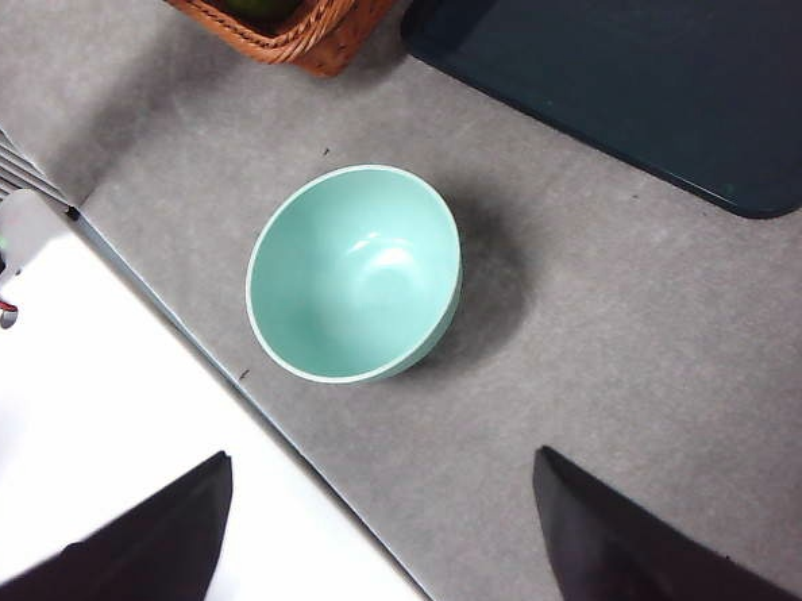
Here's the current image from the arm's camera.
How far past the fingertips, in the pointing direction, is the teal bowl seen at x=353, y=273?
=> 25.2 centimetres.
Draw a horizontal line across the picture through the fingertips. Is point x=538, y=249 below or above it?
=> Above.
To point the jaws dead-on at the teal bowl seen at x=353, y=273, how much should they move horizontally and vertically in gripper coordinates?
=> Left 1.7 centimetres; down 3.4 centimetres.
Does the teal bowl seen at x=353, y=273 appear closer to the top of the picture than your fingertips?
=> Yes.
